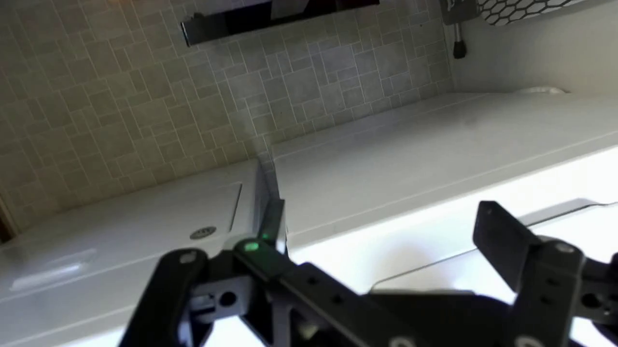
From the look of it, the point at (182, 240) is 25 inches from the camera.
The distance separating the point at (77, 210) and the point at (237, 249) is roughly 53 inches.
Ranking the point at (206, 37) and the point at (516, 223) by depth, the farther comes out as the point at (206, 37).
Measured in 3D, the distance from the point at (63, 150) to the point at (182, 240) is 34 inches.
The distance from the point at (206, 37) to the point at (327, 140) is 21 inches.
From the viewpoint of this photo, the point at (327, 140) is 42 inches away.
The point at (77, 210) is at a depth of 47 inches.
Of the point at (237, 249) and the point at (63, 150), the more remote from the camera is the point at (63, 150).
